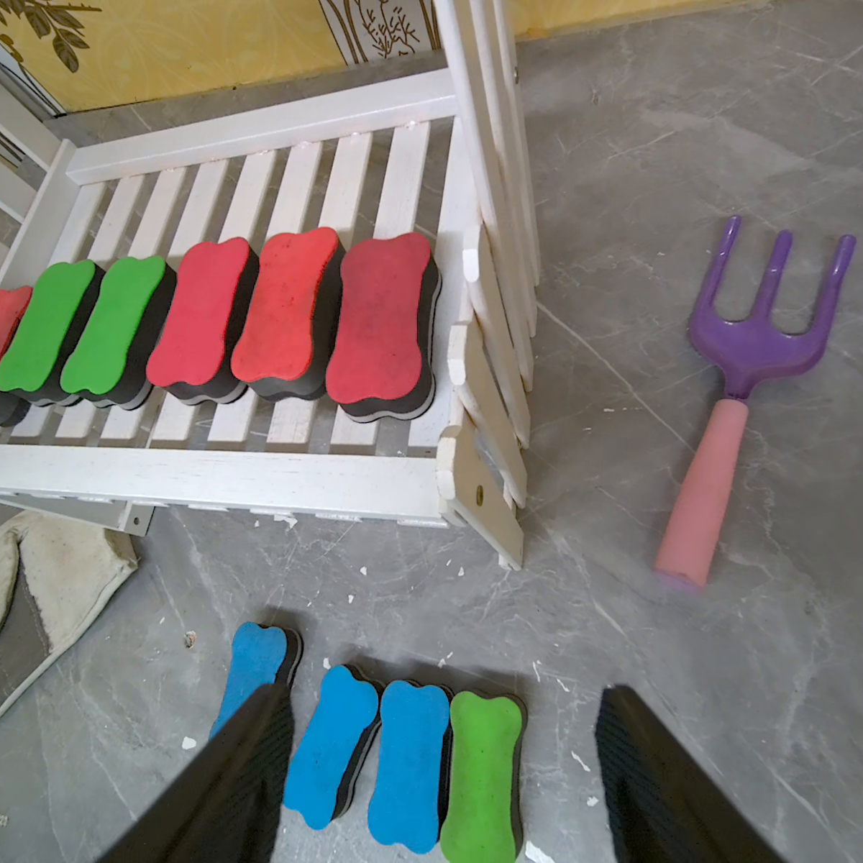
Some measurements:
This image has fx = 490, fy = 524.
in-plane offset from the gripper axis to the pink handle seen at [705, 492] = Right: 6 inches; down: 2 inches
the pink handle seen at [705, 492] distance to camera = 10 inches
